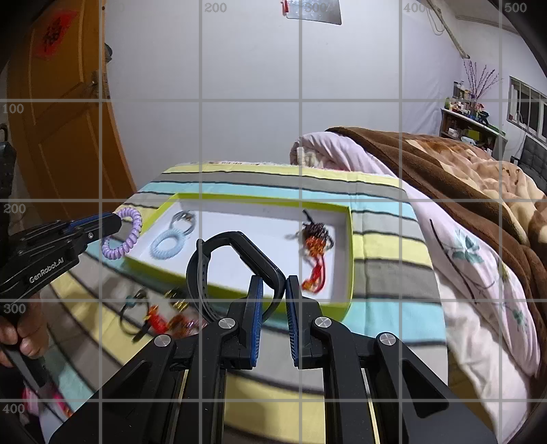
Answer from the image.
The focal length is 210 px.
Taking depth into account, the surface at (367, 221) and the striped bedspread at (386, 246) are 58 millimeters apart.
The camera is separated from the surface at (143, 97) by 926 millimeters.
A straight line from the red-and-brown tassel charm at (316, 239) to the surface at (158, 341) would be 215 millimeters long.
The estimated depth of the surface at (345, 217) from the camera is 275 millimeters.
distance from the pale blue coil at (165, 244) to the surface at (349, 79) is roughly 1530 millimeters
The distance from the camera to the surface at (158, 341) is 61 millimeters.
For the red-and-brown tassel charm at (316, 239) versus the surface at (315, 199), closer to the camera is the red-and-brown tassel charm at (316, 239).
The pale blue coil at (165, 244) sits 278 millimeters from the camera.
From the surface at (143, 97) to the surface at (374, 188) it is 1353 millimeters.
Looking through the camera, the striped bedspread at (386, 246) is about 245 millimeters away.
